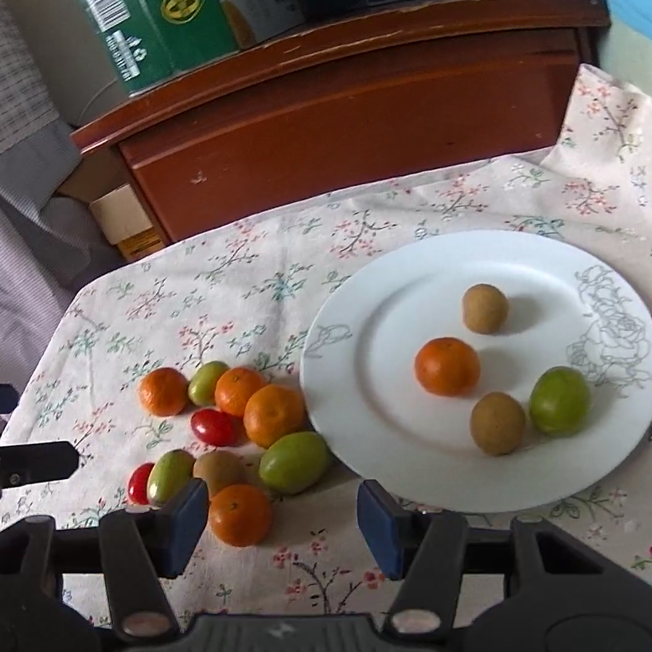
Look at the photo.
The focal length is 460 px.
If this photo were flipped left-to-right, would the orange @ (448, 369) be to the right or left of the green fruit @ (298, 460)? left
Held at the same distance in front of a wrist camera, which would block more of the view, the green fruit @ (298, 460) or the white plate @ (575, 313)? the white plate
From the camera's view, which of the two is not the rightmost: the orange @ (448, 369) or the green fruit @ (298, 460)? the green fruit
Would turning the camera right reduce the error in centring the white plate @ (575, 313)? yes
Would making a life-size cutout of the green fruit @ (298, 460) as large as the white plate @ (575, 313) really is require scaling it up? yes
